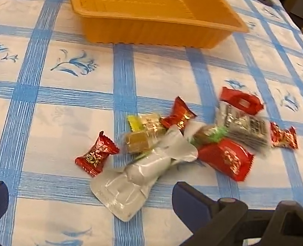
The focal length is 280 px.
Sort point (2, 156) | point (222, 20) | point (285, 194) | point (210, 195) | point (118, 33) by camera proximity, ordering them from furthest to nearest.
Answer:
point (222, 20) → point (118, 33) → point (285, 194) → point (210, 195) → point (2, 156)

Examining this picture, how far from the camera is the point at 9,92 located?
0.958 feet

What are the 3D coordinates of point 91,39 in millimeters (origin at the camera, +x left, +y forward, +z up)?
(82, 378, 117)

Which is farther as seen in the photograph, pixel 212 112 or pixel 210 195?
pixel 212 112

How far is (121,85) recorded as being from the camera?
35.0 cm

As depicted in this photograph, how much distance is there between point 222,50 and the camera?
1.558ft

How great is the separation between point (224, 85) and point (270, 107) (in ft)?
0.287

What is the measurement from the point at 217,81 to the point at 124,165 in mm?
219

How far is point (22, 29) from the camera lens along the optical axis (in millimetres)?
363

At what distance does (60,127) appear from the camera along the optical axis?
287 millimetres

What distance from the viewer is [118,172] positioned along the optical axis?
10.23 inches

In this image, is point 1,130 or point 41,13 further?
point 41,13

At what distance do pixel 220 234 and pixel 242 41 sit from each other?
512 mm

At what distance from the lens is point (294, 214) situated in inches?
3.34

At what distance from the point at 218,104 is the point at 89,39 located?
19.9 cm

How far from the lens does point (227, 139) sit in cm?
34.1

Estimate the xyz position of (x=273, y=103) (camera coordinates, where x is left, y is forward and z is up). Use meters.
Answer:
(-0.204, 0.433, 0.031)

